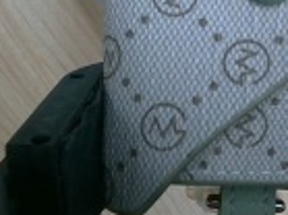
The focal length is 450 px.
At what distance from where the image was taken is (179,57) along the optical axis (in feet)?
0.255

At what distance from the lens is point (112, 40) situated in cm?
8.1

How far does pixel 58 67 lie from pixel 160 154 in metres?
0.132

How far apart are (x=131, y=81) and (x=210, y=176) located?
0.022 m

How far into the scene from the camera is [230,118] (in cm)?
7.8

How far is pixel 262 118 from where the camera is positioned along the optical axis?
0.256 ft

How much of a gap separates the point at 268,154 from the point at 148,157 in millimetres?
21

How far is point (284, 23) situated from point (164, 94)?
0.080 ft

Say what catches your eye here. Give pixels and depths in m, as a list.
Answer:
- small key pouch (249, 13): 0.075 m

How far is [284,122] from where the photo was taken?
7.8 centimetres

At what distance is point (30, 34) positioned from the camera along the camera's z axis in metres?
0.200

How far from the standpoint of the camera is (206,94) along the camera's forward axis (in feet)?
0.256

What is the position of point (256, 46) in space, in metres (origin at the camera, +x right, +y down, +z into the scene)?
(0.020, -0.011, 0.076)

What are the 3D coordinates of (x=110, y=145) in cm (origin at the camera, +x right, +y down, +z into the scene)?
(-0.6, 0.7, 8.4)

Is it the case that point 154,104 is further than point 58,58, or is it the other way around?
point 58,58

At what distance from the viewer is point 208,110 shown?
0.078 m
